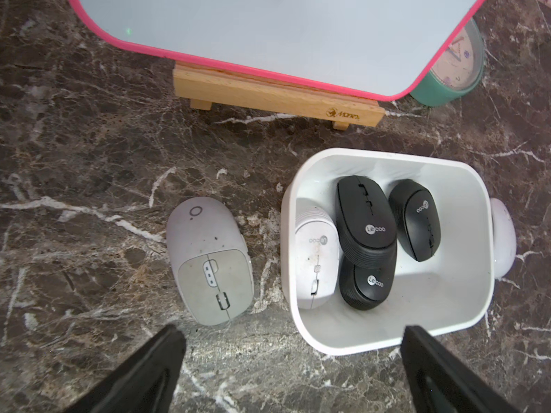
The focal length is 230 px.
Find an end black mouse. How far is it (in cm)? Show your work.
Position in the image: (366, 284)
Edge pixels: (339, 286), (394, 273)
Size in pixels = √((394 − 339)² + (286 − 273)²) = 57 px
Actual size ≈ 6.4 cm
Depth = focal length × actual size ÷ size in pixels = 230 × 6.4 ÷ 57 = 25.8 cm
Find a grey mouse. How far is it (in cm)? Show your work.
Position in the image: (208, 254)
Edge pixels: (189, 199), (229, 319)
Size in pixels = √((229 − 189)² + (319 − 199)²) = 126 px
Actual size ≈ 10.6 cm
Depth = focal length × actual size ÷ size in pixels = 230 × 10.6 ÷ 126 = 19.3 cm
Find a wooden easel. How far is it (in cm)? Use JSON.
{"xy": [204, 84], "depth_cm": 17.6}
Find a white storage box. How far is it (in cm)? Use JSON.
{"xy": [440, 296], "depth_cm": 29.3}
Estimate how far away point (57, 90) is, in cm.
19.3
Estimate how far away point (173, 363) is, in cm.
8.4
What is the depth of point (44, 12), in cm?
19.4
